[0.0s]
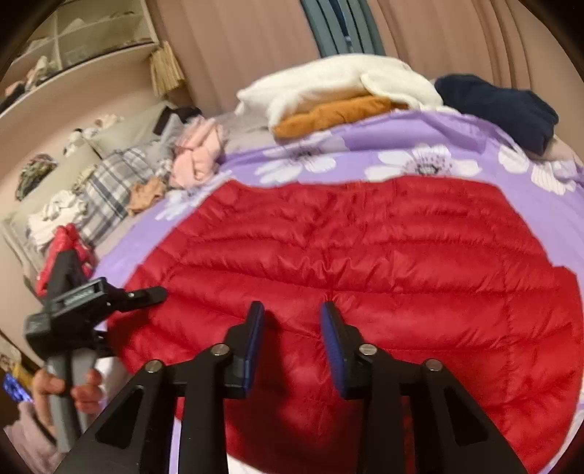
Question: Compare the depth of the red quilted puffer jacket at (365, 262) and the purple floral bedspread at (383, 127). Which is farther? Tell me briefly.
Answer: The purple floral bedspread.

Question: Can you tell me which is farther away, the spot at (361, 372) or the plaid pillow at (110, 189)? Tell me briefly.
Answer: The plaid pillow at (110, 189), by depth.

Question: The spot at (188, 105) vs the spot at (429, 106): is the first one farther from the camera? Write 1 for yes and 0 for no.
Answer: 1

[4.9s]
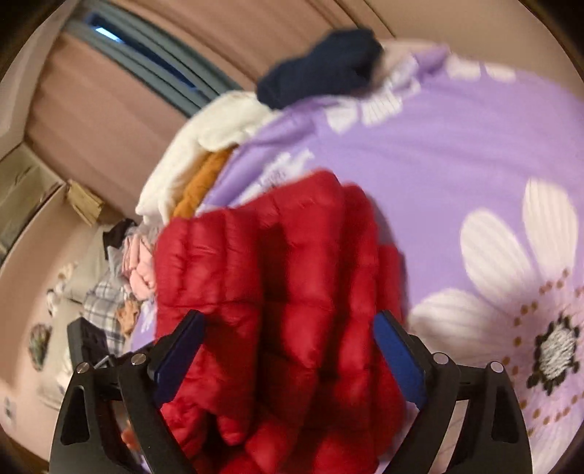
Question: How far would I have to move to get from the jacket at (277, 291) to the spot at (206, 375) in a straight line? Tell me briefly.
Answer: About 68 millimeters apart.

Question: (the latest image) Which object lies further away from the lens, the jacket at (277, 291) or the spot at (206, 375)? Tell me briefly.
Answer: The jacket at (277, 291) is farther.

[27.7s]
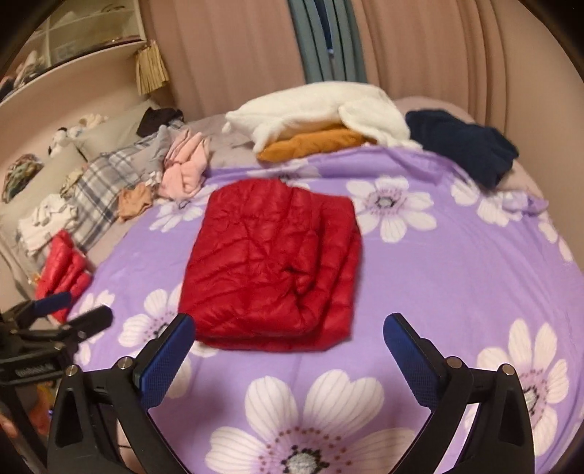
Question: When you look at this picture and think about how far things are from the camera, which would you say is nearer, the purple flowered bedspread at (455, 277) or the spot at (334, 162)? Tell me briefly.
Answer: The purple flowered bedspread at (455, 277), by the look of it.

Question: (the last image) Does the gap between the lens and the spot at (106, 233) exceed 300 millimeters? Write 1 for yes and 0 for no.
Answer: 1

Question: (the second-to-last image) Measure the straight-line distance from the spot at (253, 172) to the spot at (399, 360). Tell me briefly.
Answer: Roughly 414 millimeters.

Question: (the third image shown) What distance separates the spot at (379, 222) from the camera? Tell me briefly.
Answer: 351 millimeters, roughly.

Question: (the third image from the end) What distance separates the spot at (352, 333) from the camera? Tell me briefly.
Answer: Close to 87 millimeters.

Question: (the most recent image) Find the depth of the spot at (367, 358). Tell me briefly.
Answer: Approximately 203 millimeters.

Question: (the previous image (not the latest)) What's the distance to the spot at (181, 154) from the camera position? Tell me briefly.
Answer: Roughly 456 millimeters.

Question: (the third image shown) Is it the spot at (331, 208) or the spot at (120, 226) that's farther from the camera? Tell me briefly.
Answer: I think the spot at (120, 226).

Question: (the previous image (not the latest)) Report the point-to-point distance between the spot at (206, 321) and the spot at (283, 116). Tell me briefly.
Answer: 397 millimeters

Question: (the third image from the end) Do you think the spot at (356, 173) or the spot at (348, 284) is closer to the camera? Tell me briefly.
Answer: Closer: the spot at (348, 284)

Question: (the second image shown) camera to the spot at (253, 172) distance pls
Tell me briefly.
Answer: It's roughly 424 millimeters from the lens.

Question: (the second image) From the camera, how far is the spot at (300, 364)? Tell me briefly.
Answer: 109 millimeters or so.

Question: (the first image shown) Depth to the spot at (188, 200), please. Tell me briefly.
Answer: That's 479 millimeters.

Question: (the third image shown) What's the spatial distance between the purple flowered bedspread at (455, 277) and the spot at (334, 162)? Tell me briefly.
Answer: Roughly 337 millimeters.

